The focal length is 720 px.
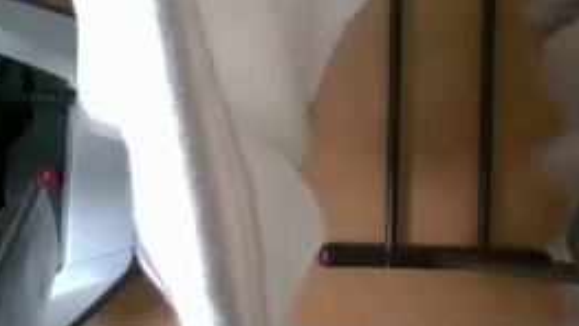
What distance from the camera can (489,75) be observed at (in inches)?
49.64

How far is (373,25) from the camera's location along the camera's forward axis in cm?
124.8

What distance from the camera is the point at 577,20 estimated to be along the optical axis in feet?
3.917

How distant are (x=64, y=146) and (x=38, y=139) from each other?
4.0cm

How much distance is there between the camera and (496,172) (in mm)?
1260

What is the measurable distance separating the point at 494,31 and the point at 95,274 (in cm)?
78.4

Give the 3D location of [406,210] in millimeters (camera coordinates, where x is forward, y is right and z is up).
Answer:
(1248, 202, -85)

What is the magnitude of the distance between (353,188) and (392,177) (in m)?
0.071

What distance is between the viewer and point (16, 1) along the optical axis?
96.5 cm

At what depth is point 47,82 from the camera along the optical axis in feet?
3.113

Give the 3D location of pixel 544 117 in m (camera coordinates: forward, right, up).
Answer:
(1.274, 0.442, 0.074)

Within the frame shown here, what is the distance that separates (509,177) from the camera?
126.2 cm

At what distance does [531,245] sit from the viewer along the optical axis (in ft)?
4.136

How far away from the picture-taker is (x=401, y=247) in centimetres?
123.1

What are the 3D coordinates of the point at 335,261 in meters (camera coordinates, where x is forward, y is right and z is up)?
(1.211, 0.079, -0.169)
